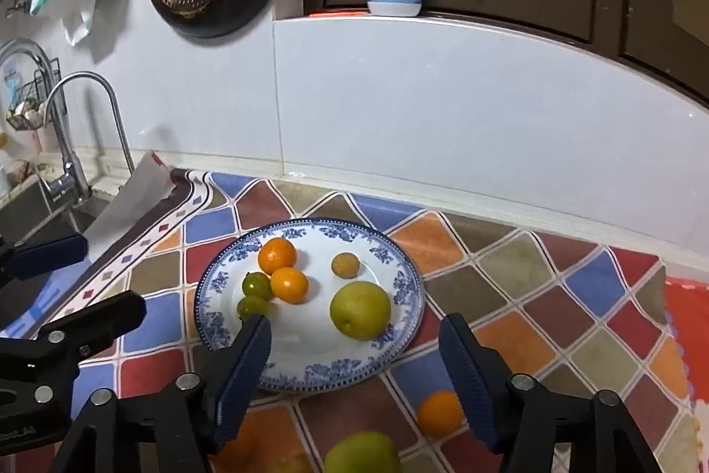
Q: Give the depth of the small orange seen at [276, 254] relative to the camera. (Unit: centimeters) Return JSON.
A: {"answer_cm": 30.3}
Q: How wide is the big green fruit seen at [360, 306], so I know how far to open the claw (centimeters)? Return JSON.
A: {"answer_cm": 4.8}
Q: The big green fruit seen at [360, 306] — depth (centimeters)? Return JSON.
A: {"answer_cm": 24.2}
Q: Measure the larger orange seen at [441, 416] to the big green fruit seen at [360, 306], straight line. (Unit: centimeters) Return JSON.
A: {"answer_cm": 10.3}
